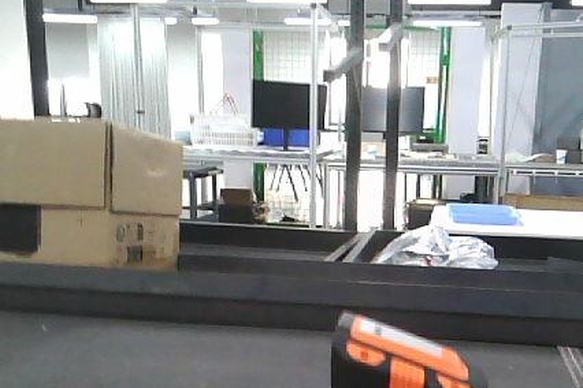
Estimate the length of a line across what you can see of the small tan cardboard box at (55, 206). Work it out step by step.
Real size ≈ 21.5 cm
Opposite edges: (53, 262), (59, 122)
Apparent size = √((59 - 53)² + (262 - 122)²) = 140 px
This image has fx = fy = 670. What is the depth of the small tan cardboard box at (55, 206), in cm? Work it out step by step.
Depth = focal length · real size / apparent size = 670 · 21.5 / 140 = 102.9 cm
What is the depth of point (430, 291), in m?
0.960
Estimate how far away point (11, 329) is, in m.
0.973
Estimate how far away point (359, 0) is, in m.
1.653
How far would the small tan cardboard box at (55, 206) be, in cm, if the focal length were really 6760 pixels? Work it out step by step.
Depth = focal length · real size / apparent size = 6760 · 21.5 / 140 = 1038.1 cm
